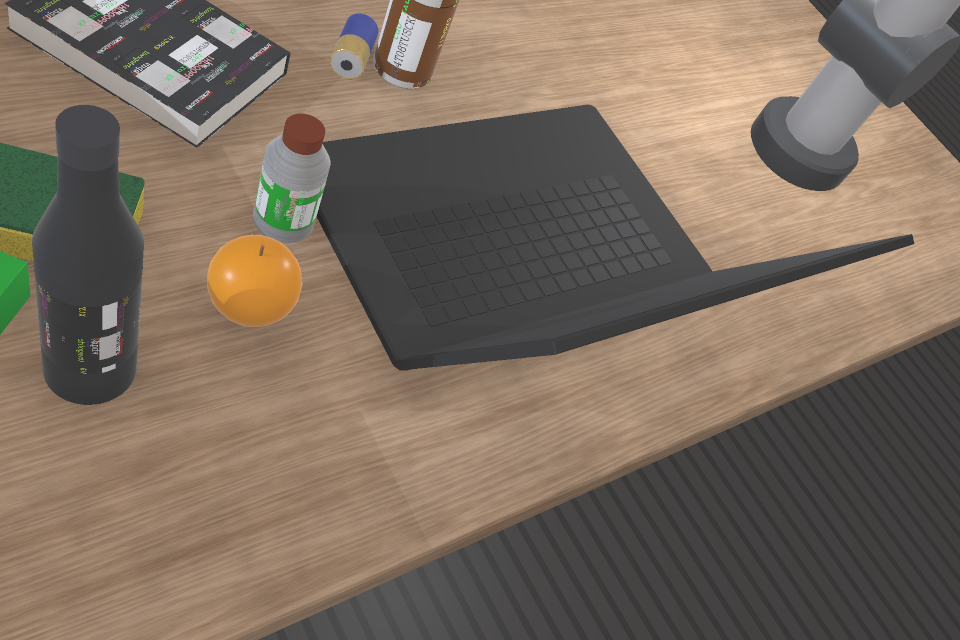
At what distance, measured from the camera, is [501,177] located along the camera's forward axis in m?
0.872

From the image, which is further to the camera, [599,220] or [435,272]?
[599,220]

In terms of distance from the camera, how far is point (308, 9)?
94.1cm

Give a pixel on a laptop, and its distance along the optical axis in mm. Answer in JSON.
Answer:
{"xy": [522, 240], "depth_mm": 833}

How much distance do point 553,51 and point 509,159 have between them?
0.683ft

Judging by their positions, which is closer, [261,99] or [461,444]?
[461,444]

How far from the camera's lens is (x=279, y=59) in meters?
0.847

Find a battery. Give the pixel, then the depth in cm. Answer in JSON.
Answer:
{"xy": [354, 46], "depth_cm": 88.0}

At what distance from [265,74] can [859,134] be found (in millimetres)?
712

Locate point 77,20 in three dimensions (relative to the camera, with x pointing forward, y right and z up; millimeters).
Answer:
(796, -341, 253)

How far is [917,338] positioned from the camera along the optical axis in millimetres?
955

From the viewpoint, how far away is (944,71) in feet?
9.281

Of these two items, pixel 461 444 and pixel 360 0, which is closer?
pixel 461 444

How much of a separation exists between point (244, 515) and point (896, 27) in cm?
73.5

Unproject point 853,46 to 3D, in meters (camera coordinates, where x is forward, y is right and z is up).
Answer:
(0.926, 0.368, 0.269)

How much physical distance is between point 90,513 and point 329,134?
40.3 cm

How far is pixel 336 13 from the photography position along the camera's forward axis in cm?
95.2

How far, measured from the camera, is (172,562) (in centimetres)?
59.2

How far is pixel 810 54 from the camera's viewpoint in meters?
1.205
